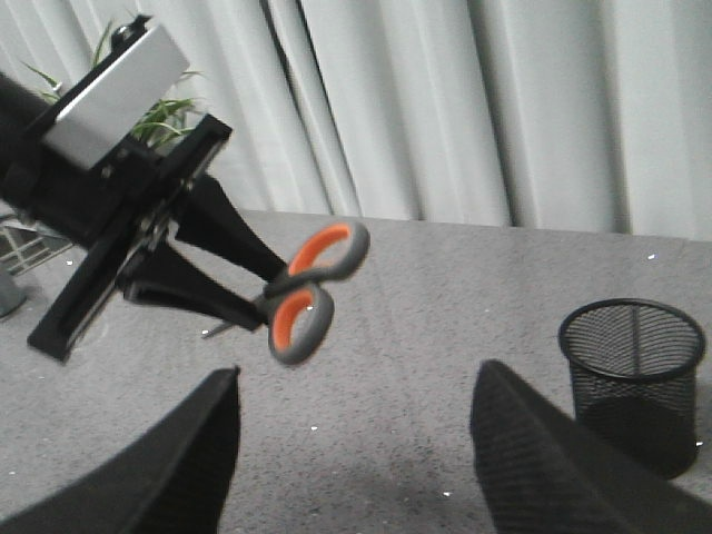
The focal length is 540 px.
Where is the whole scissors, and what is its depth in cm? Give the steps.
Pixel: (295, 292)
Endpoints: (268, 342), (367, 232)
Size in the image = √((367 - 268)² + (342 - 232)²) = 148 px
Physical size ≈ 8.6 cm
Depth = focal length · physical size / size in the image = 540 · 8.6 / 148 = 31.4 cm
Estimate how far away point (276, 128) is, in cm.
91.4
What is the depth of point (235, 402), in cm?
9.5
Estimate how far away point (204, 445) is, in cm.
8.4
